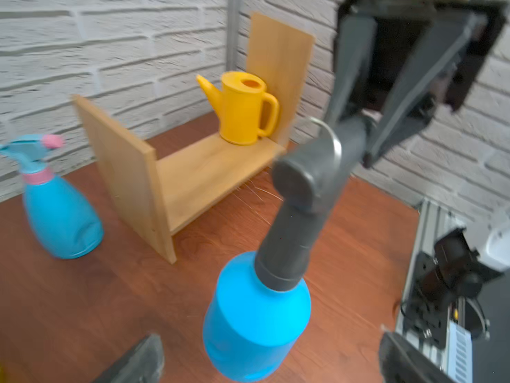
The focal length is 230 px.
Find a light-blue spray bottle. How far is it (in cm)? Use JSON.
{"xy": [65, 222], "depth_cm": 34.8}
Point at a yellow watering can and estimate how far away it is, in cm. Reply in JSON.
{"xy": [237, 103], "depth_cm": 49.0}
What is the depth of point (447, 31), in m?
0.132
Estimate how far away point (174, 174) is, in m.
0.446
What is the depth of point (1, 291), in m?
0.347
